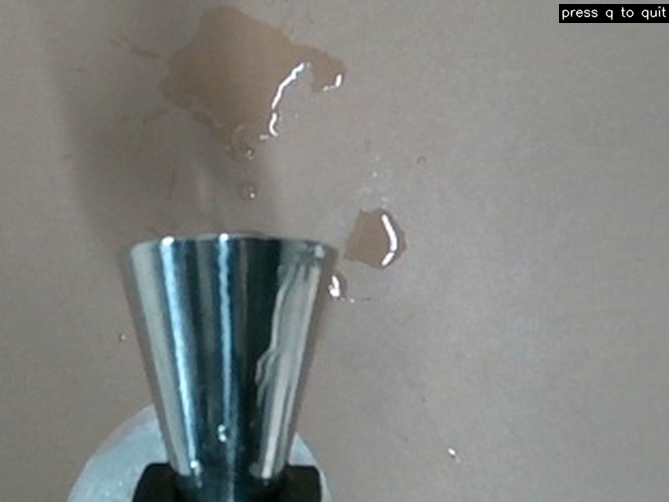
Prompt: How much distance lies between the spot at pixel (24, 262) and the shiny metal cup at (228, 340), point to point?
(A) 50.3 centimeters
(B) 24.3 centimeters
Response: B

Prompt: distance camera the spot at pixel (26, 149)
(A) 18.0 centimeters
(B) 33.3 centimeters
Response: B

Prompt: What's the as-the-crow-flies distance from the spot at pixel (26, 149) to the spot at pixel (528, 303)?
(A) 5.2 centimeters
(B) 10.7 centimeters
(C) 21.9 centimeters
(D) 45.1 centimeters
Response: C

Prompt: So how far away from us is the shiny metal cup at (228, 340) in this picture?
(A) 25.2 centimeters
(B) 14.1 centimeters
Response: B

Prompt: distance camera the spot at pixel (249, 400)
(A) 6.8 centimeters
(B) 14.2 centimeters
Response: B

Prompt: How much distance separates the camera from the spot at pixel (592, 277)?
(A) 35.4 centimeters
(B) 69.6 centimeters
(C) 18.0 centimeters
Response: A

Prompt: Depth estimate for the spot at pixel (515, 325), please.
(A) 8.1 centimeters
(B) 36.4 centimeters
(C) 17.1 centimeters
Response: B

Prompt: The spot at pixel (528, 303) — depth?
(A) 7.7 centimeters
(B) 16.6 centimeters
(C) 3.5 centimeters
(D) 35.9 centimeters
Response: D

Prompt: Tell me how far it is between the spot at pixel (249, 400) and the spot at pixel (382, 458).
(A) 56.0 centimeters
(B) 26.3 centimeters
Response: B

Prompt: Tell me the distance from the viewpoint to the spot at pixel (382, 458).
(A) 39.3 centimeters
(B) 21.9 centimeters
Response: A

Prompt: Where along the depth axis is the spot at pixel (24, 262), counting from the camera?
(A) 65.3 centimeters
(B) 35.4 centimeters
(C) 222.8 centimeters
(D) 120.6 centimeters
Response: B

